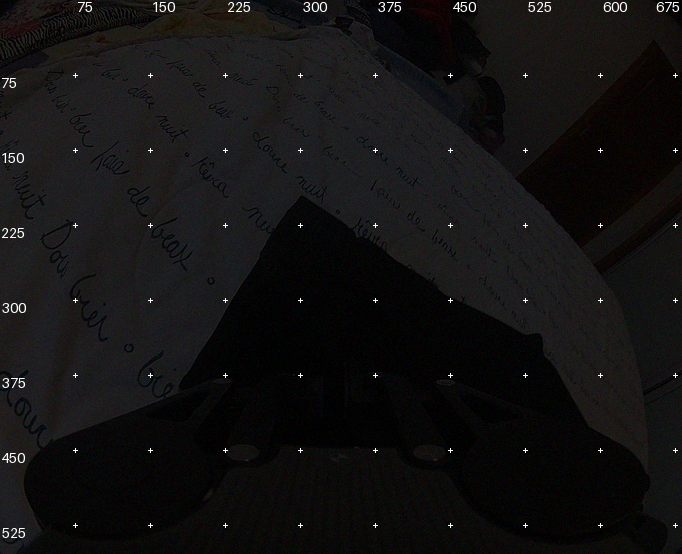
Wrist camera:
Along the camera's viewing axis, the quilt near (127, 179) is 16.6 cm out.
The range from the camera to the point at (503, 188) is 53.8 cm.
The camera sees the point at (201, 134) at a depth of 22.5 cm.
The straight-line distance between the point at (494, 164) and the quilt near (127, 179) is 67.6 cm.
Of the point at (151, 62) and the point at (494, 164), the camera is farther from the point at (494, 164).
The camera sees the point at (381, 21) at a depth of 120.4 cm.
